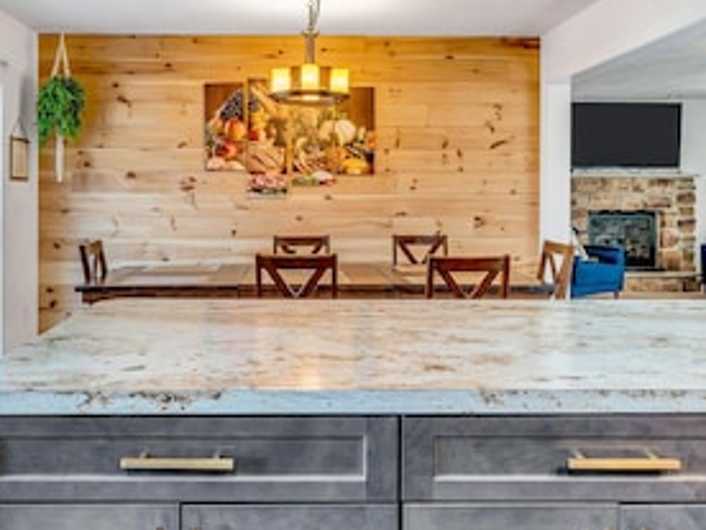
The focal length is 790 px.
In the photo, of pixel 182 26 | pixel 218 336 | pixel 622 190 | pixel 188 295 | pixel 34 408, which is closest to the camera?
pixel 34 408

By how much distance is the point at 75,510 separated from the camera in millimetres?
1281

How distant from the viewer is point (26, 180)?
5.35 meters

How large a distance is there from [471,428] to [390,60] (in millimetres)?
4743

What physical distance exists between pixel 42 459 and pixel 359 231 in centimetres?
459

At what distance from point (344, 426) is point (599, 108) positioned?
8432 mm

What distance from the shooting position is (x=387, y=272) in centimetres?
455

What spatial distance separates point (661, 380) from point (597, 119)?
811cm

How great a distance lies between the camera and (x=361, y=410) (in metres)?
1.30

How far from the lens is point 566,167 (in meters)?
5.82

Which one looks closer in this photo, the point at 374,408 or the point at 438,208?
the point at 374,408

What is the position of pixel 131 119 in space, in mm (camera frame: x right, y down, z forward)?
(-1606, -1059, 5581)

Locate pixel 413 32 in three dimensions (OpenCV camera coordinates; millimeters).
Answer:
(412, -1631, 5467)

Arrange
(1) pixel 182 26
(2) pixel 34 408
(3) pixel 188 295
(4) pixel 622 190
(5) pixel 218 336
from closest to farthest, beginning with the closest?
(2) pixel 34 408, (5) pixel 218 336, (3) pixel 188 295, (1) pixel 182 26, (4) pixel 622 190

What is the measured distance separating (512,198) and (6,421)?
4.99 m

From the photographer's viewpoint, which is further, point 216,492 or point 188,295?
point 188,295

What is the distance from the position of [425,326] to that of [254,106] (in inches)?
159

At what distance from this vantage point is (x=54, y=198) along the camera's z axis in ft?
18.3

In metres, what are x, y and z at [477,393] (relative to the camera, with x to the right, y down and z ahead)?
(0.20, 0.20, 1.31)

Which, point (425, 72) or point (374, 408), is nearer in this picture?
point (374, 408)

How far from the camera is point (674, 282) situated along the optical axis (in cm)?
936

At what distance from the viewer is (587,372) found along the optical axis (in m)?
1.43

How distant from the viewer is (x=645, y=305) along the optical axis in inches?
89.0
